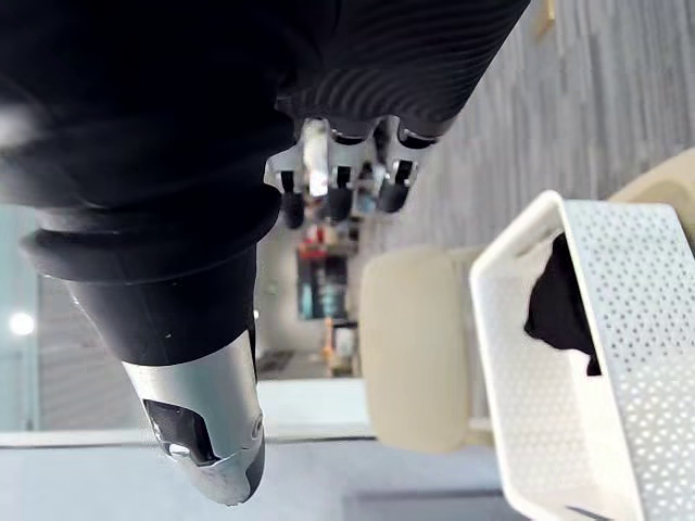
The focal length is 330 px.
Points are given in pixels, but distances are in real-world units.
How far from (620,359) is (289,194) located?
0.347 m

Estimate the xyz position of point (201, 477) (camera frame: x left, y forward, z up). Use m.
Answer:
(0.038, 0.091, -0.057)

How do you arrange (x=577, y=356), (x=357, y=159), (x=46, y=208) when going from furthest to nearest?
(x=577, y=356) → (x=357, y=159) → (x=46, y=208)

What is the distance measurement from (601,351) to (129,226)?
0.399 metres

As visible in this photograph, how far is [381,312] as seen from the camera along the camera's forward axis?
2.287 feet

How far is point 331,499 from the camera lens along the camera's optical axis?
2.316 feet

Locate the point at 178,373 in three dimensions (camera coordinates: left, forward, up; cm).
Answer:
(3.3, 6.8, -2.1)

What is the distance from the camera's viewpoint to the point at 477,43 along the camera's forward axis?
0.069m

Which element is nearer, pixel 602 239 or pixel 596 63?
pixel 602 239

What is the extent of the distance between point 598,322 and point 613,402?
0.074m

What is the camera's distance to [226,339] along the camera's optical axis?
72 millimetres

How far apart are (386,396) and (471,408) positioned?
0.542 ft

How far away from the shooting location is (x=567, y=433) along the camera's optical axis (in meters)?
0.477

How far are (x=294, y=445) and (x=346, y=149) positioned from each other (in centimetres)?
75.8

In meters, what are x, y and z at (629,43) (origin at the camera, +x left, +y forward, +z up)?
(-0.772, 0.839, 0.608)

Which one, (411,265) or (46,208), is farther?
(411,265)

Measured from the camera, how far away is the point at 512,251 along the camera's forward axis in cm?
49.8

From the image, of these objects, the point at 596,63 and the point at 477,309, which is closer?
the point at 477,309

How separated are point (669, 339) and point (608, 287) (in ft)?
0.232

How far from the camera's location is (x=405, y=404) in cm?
63.9

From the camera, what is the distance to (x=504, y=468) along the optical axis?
0.481m

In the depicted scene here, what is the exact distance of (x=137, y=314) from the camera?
0.059 meters

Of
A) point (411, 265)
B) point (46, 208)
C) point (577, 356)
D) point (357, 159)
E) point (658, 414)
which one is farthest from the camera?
point (411, 265)
